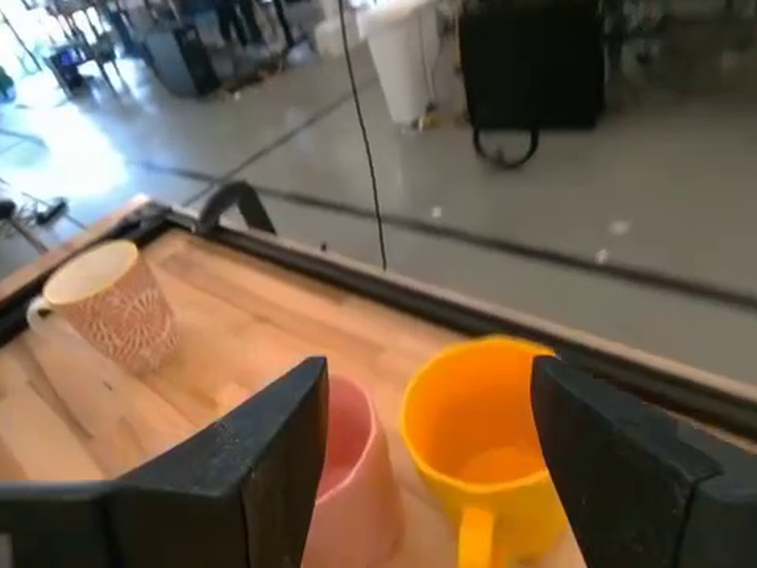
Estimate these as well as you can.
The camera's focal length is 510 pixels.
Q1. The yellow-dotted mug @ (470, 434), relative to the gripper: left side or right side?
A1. right

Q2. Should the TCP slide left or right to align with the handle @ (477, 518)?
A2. right

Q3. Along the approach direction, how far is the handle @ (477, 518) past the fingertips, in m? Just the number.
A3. 0.091

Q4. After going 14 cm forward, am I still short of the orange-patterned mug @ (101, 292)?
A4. yes

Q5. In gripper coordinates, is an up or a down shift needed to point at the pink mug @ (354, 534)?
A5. down

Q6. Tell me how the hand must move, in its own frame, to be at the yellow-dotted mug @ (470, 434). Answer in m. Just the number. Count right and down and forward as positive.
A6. [0.041, 0.146, 0.175]

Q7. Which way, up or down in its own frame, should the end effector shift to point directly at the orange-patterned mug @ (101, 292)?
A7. down

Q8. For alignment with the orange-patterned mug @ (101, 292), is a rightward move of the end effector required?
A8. no

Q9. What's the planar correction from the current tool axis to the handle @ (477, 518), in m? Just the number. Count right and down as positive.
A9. [0.031, 0.131]

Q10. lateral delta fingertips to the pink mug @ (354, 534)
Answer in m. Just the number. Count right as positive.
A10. -0.029

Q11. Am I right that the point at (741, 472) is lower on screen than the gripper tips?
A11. yes

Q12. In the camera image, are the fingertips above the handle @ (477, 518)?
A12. yes

